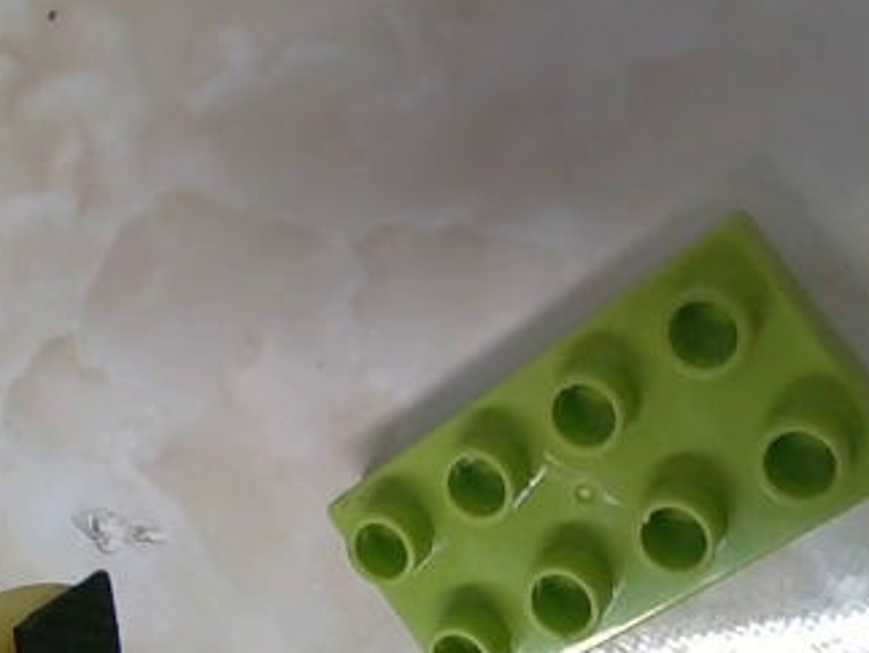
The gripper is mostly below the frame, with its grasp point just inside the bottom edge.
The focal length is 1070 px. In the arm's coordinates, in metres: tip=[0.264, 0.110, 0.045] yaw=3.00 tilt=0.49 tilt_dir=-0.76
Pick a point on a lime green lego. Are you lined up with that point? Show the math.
Lime green lego: at (622, 465)
Where the gripper would land: (606, 512)
Offset right in the picture: about 0.002 m
Offset up in the picture: about 0.006 m
Picture right, in the arm's axes = (cos(yaw), sin(yaw)) = (cos(3.00), sin(3.00)) = (-0.990, 0.141)
Picture up, in the arm's axes = (-sin(yaw), cos(yaw)) = (-0.141, -0.990)
Move = offset right * picture right + offset up * picture up = 0.002 * (-0.990, 0.141) + 0.006 * (-0.141, -0.990) = (-0.003, -0.006) m
Goal = tip + move = (0.264, 0.110) + (-0.003, -0.006) = (0.261, 0.104) m
Length of the move = sqrt((-0.003)^2 + (-0.006)^2) = 0.007 m
Lined up (within 0.02 m)? 0.007 < 0.02, so yes
